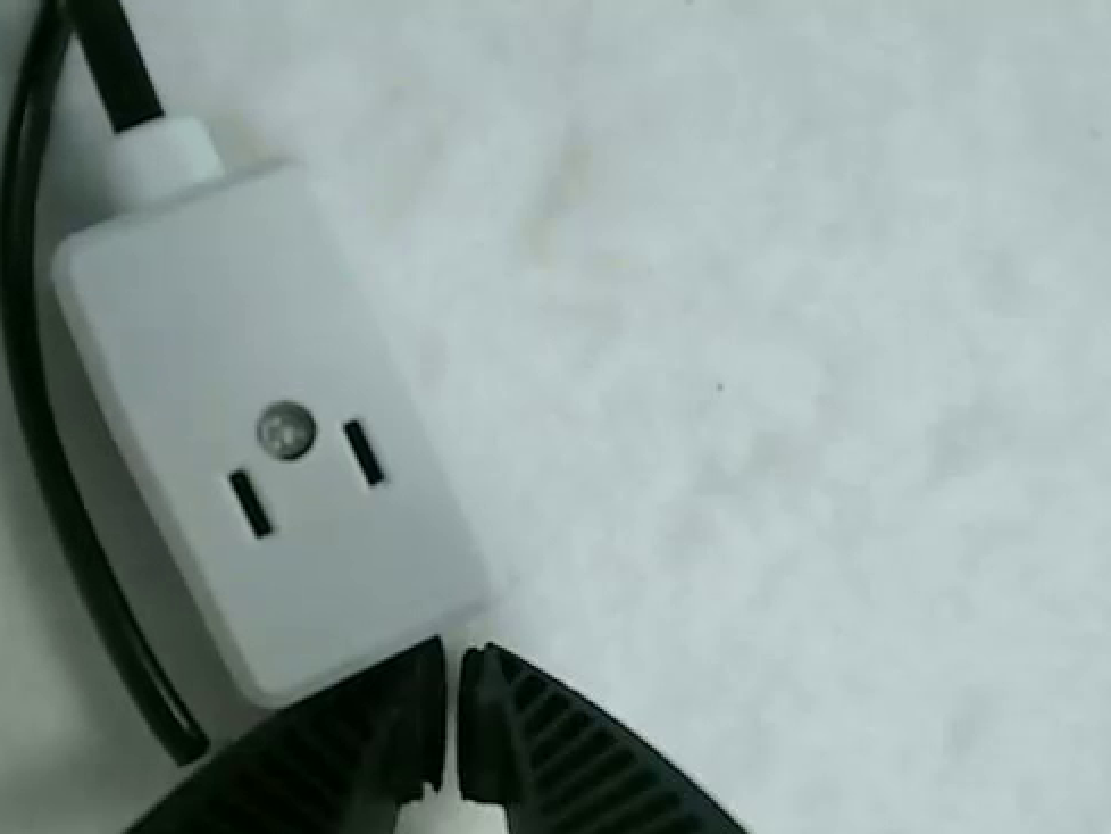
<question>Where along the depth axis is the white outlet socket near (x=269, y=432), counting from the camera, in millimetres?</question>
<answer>109 mm</answer>
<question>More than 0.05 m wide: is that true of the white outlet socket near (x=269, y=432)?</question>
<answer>No</answer>
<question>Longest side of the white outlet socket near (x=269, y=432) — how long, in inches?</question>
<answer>2.1 in</answer>
